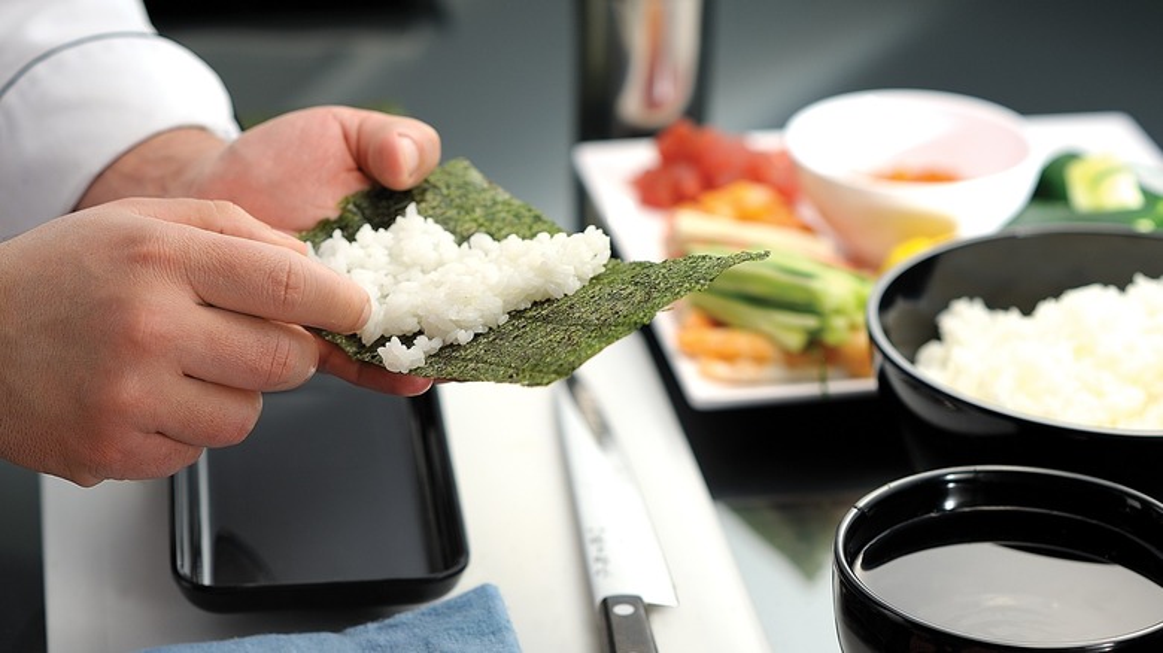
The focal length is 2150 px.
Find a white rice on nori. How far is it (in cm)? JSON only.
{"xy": [454, 279], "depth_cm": 88.4}
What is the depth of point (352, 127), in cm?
101.9
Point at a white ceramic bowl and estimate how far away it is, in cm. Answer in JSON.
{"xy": [910, 143], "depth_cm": 128.7}
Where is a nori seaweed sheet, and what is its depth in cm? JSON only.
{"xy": [540, 324], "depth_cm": 86.6}
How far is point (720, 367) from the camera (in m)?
1.097
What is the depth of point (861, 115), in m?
1.281
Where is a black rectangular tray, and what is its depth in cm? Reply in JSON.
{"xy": [322, 506], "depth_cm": 98.0}
